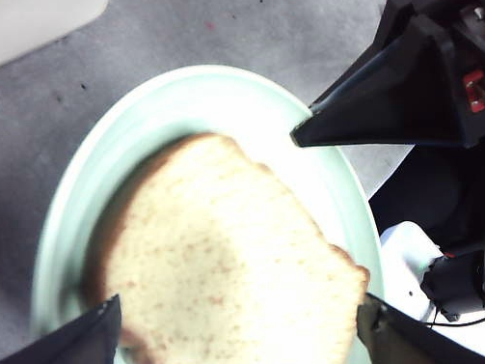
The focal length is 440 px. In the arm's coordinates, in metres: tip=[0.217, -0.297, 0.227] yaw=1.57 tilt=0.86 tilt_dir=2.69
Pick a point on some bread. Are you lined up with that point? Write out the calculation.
Bread: at (225, 297)
Spot straight below the gripper: (202, 325)
Gap right in the image ~ 0.008 m
Gap up in the image ~ 0.011 m
Image right, in the arm's axes = (cos(yaw), sin(yaw)) = (cos(1.57), sin(1.57)) = (0.001, 1.000)
Image up, in the arm's axes = (-sin(yaw), cos(yaw)) = (-1.000, 0.001)
Move = gap right * image right + gap up * image up = 0.008 * (0.001, 1.000) + 0.011 * (-1.000, 0.001) = (-0.011, 0.008) m
Target = tip + move = (0.217, -0.297) + (-0.011, 0.008) = (0.206, -0.289) m
Length of the move = sqrt((-0.011)**2 + 0.008**2) = 0.014 m
Lined up (within 0.02 m)? 0.014 < 0.02, so yes
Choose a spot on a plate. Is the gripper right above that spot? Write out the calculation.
Plate: at (70, 210)
Spot straight below the gripper: (202, 325)
Gap right in the image ~ -0.050 m
Gap up in the image ~ 0.032 m
Image right, in the arm's axes = (cos(yaw), sin(yaw)) = (cos(1.57), sin(1.57)) = (0.001, 1.000)
Image up, in the arm's axes = (-sin(yaw), cos(yaw)) = (-1.000, 0.001)
Move = gap right * image right + gap up * image up = -0.050 * (0.001, 1.000) + 0.032 * (-1.000, 0.001) = (-0.032, -0.050) m
Target = tip + move = (0.217, -0.297) + (-0.032, -0.050) = (0.185, -0.347) m
Length of the move = sqrt((-0.032)**2 + (-0.050)**2) = 0.059 m
Lined up (within 0.02 m)? 0.059 >= 0.02, so no
